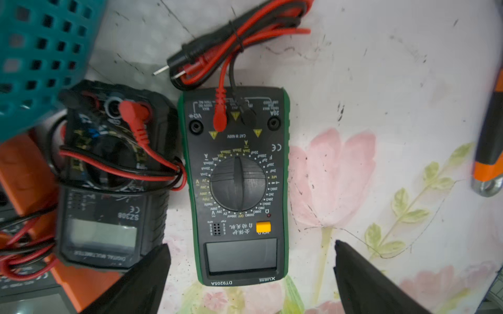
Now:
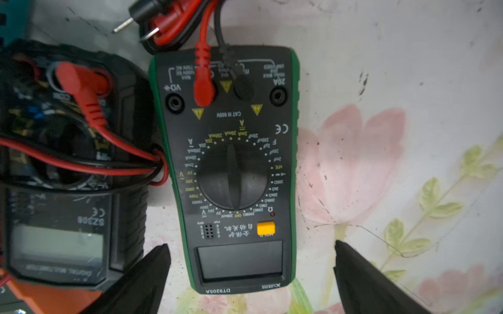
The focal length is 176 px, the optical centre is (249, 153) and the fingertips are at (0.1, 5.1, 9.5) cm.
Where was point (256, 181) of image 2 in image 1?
[256, 188]
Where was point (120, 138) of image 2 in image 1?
[156, 153]
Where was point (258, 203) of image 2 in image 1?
[257, 206]
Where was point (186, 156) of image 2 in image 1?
[202, 167]
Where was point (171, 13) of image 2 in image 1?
[196, 62]
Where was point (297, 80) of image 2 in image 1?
[288, 111]
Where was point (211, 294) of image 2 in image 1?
[215, 286]
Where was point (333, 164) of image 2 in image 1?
[319, 176]
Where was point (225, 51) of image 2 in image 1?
[235, 91]
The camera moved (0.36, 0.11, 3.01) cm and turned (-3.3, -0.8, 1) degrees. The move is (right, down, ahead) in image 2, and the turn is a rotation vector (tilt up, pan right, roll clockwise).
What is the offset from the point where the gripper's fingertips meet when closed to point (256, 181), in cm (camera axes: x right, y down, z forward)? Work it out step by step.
In image 1: (256, 188)
Lens distortion: small
Corrected for the turn = (256, 188) rotated by (3.3, 0.8, -1) degrees = (259, 177)
Shift in y = 177 - 181 = -4 px, too small to triangulate
Depth ≈ 11.1 cm
Right of the camera ≈ 0.5 cm
Down from the camera ≈ 1.6 cm
From the fingertips = (right, down, depth) - fingertips = (0.5, 1.6, 11.1) - (0.1, 5.1, 9.5) = (0.4, -3.5, 1.6) cm
Would closing now pinch that exact spot? no
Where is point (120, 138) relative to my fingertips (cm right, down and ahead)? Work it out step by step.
In image 1: (156, 153)
Lens distortion: small
Corrected for the turn = (156, 153) rotated by (3.3, 0.8, -1) degrees = (159, 144)
Shift in x = 159 - 120 = 39 px
Pixels from centre = 159 - 249 = -90 px
Depth = (focal length * move right - pixels from centre * move ahead) / shift = (176 * 0.36 - (-90) * 3.01) / 39 = (63.36 - (-270.9)) / 39 = 334.26 / 39 = 8.6 cm
Right of the camera = (x - centre x) * depth / focal length = (120 - 249) * 8.6 / 176 = -6.3 cm
Down from the camera = (y - centre y) * depth / focal length = (138 - 153) * 8.6 / 176 = -0.7 cm
From the fingertips = (right, down, depth) - fingertips = (-6.3, -0.7, 8.6) - (0.1, 5.1, 9.5) = (-6.4, -5.8, -0.9) cm
Would closing now pinch that exact spot? no
